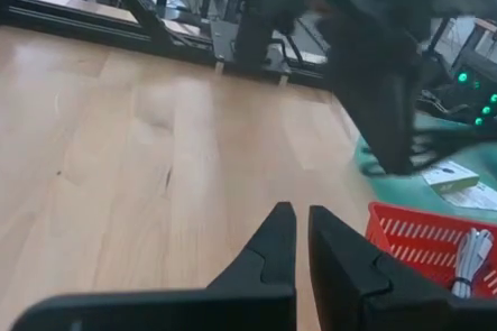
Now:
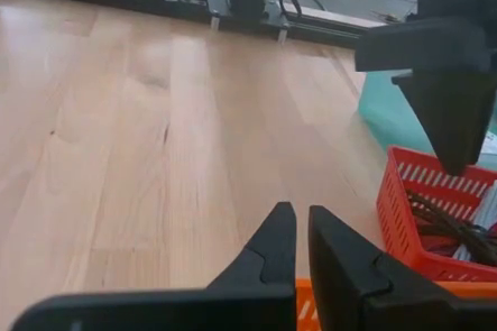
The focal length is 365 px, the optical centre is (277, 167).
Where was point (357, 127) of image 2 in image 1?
[353, 176]
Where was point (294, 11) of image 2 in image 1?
[295, 58]
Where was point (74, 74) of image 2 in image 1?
[83, 115]
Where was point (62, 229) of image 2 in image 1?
[63, 273]
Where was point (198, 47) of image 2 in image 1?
[202, 90]
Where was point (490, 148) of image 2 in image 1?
[481, 199]
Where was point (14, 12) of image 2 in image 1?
[29, 52]
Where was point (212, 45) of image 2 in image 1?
[216, 89]
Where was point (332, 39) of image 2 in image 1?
[331, 85]
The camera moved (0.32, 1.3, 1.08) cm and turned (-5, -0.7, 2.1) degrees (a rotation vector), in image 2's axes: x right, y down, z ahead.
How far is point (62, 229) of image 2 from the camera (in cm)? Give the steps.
In image 1: (63, 273)
Lens distortion: small
Corrected for the turn = (63, 273) rotated by (5, 0.7, -2.1) degrees = (77, 246)
Shift in y = 246 - 229 = 17 px
Pixels from centre = 246 - 167 = 79 px
Depth = (focal length * move down - pixels from centre * move ahead) / shift = (365 * 1.3 - 79 * 1.08) / 17 = (474.5 - 85.32) / 17 = 389.18 / 17 = 22.9 cm
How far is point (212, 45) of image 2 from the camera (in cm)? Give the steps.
In image 1: (216, 89)
Lens distortion: small
Corrected for the turn = (216, 89) rotated by (5, 0.7, -2.1) degrees = (216, 57)
Shift in y = 57 - 45 = 12 px
Pixels from centre = 57 - 167 = -110 px
Depth = (focal length * move down - pixels from centre * move ahead) / shift = (365 * 1.3 - (-110) * 1.08) / 12 = (474.5 - (-118.8)) / 12 = 593.3 / 12 = 49.4 cm
